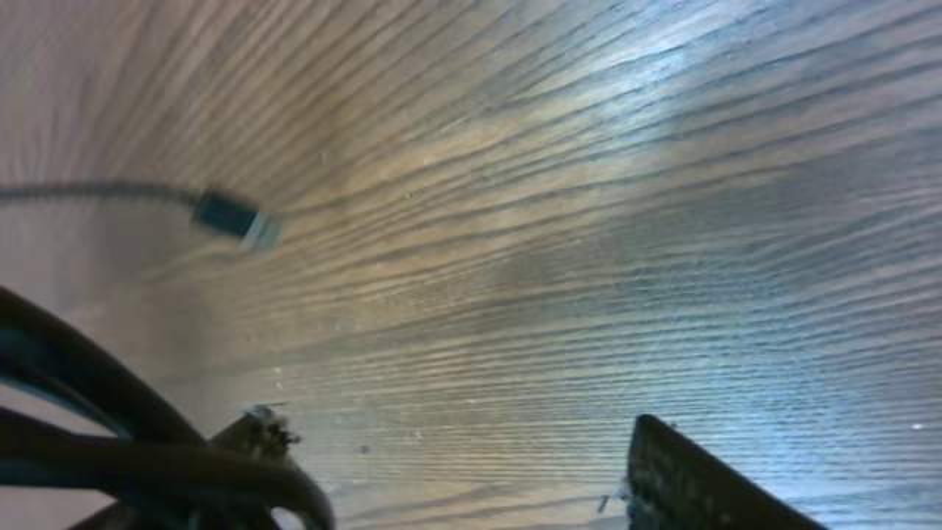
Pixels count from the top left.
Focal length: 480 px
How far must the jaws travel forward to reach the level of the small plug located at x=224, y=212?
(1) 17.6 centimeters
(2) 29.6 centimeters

(1)

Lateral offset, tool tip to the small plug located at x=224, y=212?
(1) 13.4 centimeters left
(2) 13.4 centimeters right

(1)

